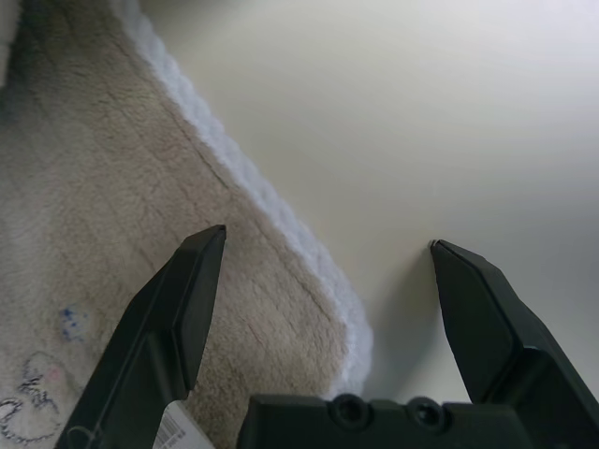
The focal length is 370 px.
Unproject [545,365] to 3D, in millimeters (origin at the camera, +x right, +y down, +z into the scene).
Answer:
(51, 29, 75)

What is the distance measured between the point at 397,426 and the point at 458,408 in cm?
1.1

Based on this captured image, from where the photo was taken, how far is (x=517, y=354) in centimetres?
7.8

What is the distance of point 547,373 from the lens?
0.246 ft

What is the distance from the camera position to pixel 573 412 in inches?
2.73

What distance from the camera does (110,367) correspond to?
0.232 ft

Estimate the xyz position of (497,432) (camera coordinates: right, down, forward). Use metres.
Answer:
(0.031, 0.033, 0.058)

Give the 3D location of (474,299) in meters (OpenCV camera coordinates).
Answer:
(0.046, 0.019, 0.097)

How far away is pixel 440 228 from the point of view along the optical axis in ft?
0.432

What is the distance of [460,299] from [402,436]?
0.058 meters

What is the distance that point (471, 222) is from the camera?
0.130m

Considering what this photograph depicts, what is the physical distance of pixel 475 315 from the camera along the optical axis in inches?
3.77

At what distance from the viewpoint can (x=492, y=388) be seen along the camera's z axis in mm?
85

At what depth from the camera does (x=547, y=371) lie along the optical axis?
7.5 centimetres
